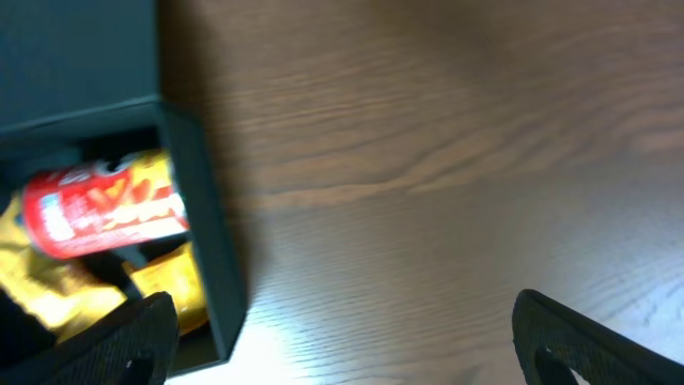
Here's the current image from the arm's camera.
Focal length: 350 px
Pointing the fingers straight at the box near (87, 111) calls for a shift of 154 millimetres to the left and 28 millimetres up.
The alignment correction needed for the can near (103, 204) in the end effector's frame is 147 millimetres to the left and 25 millimetres down.
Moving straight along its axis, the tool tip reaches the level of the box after 137 millimetres.
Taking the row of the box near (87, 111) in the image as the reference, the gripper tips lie below it.
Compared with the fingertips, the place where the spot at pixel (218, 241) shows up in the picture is higher.
